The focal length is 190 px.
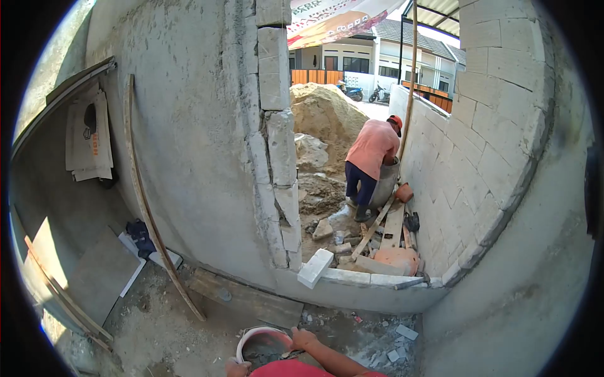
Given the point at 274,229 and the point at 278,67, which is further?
the point at 274,229

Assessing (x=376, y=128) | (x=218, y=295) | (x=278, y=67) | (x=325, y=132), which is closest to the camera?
(x=278, y=67)

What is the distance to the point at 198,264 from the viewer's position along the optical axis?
1463 mm

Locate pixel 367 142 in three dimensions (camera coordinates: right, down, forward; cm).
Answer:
(58.5, -45.2, 169.7)

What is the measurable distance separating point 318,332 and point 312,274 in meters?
0.692

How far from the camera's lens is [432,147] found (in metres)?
1.566

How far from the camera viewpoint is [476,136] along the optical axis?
83.3 centimetres

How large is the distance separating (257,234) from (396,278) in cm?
83.1

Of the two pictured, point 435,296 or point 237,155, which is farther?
point 435,296

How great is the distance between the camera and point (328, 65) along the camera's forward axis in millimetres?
7588

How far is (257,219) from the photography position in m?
0.847

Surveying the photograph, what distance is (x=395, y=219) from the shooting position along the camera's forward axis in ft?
6.211

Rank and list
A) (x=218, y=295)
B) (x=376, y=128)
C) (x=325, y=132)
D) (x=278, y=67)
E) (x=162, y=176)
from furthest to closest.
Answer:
(x=325, y=132), (x=376, y=128), (x=218, y=295), (x=162, y=176), (x=278, y=67)

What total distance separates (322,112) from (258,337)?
3.477m

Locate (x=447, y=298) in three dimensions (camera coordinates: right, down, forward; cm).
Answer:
(89.5, 68.1, 82.6)

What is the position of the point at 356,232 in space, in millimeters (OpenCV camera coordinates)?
(572, 467, 2066)

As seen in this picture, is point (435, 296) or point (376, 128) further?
point (376, 128)

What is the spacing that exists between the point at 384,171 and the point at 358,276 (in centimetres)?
129.4

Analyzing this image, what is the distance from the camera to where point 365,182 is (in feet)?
6.040

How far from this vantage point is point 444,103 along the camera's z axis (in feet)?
11.951

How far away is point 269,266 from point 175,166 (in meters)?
0.773

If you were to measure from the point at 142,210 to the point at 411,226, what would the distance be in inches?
85.79

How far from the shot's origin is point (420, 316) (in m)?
1.126
